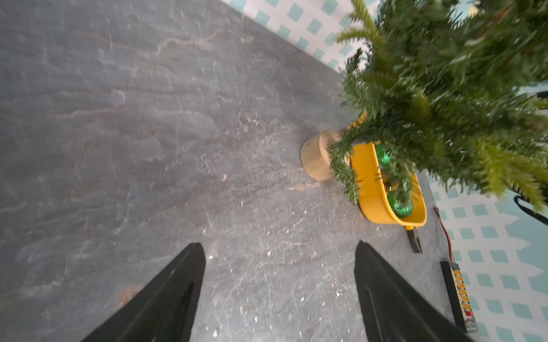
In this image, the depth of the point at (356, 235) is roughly 377 mm.
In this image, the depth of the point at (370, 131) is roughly 250 mm.
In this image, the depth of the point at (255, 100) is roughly 352 mm.
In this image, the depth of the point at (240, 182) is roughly 273 mm.
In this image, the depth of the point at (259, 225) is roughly 267 mm.
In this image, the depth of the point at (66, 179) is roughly 175 mm.
